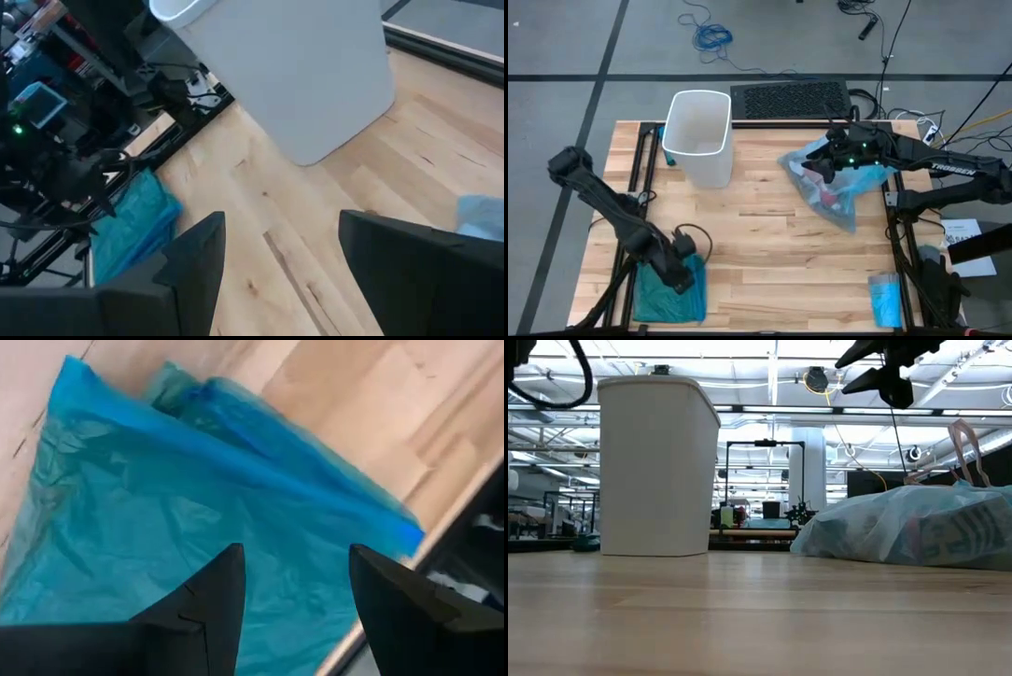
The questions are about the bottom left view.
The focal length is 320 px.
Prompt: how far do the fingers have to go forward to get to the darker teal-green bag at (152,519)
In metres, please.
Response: Around 0.070 m

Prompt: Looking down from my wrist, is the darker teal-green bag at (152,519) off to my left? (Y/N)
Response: Y

